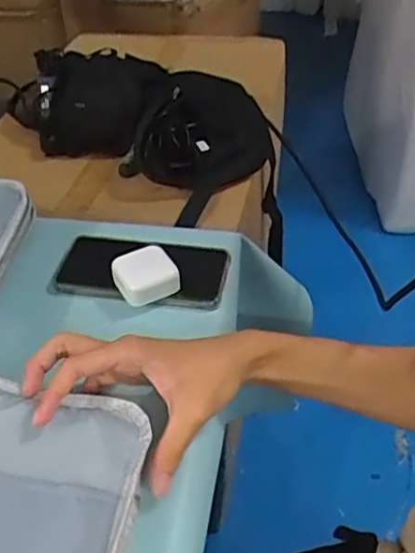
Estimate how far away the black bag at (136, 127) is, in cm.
84.5
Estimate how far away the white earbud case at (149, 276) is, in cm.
56.1
